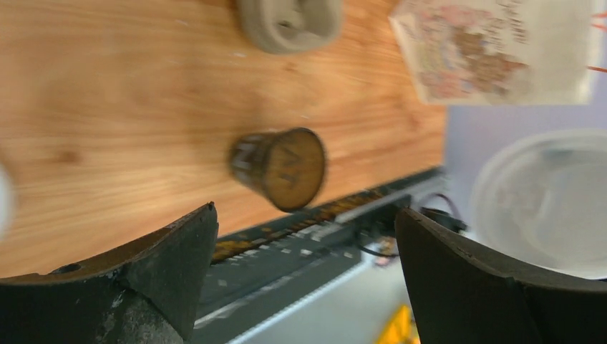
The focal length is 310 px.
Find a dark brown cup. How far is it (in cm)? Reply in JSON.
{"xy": [287, 159], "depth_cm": 37.0}
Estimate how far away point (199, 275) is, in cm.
12.4
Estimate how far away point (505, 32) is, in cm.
45.2
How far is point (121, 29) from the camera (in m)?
0.27
